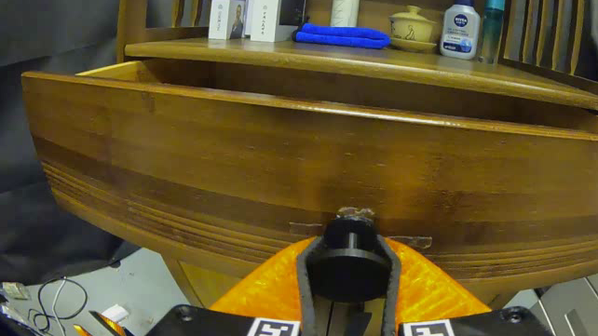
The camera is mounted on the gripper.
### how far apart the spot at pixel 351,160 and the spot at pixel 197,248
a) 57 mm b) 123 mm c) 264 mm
b

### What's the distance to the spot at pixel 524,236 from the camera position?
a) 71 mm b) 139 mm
b

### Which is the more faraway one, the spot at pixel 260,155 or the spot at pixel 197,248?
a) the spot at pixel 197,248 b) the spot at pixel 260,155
a

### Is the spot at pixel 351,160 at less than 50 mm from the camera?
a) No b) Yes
a

